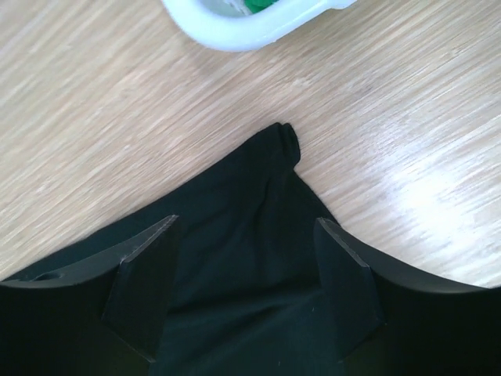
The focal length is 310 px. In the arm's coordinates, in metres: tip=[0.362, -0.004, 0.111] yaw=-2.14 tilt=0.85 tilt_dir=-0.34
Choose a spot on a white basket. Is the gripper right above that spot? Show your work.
White basket: at (221, 25)
Spot straight below the gripper: (278, 204)
Offset right in the image ~ -0.007 m
Offset up in the image ~ 0.088 m
Image right, in the arm's axes = (cos(yaw), sin(yaw)) = (cos(-2.14), sin(-2.14)) = (-0.539, -0.842)
Image up, in the arm's axes = (-sin(yaw), cos(yaw)) = (0.842, -0.539)
Move = offset right * image right + offset up * image up = -0.007 * (-0.539, -0.842) + 0.088 * (0.842, -0.539) = (0.078, -0.042) m
Target = tip + move = (0.362, -0.004) + (0.078, -0.042) = (0.440, -0.046) m
Length of the move = sqrt(0.078**2 + (-0.042)**2) = 0.089 m
Lined up (within 0.02 m)? 0.089 >= 0.02, so no
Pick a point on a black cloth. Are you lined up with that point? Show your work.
Black cloth: at (251, 313)
Spot straight below the gripper: (278, 204)
Offset right in the image ~ -0.021 m
Offset up in the image ~ -0.092 m
Image right, in the arm's axes = (cos(yaw), sin(yaw)) = (cos(-2.14), sin(-2.14)) = (-0.539, -0.842)
Image up, in the arm's axes = (-sin(yaw), cos(yaw)) = (0.842, -0.539)
Move = offset right * image right + offset up * image up = -0.021 * (-0.539, -0.842) + (-0.092) * (0.842, -0.539) = (-0.066, 0.067) m
Target = tip + move = (0.362, -0.004) + (-0.066, 0.067) = (0.296, 0.063) m
Length of the move = sqrt((-0.066)**2 + 0.067**2) = 0.094 m
Lined up (within 0.02 m)? 0.094 >= 0.02, so no
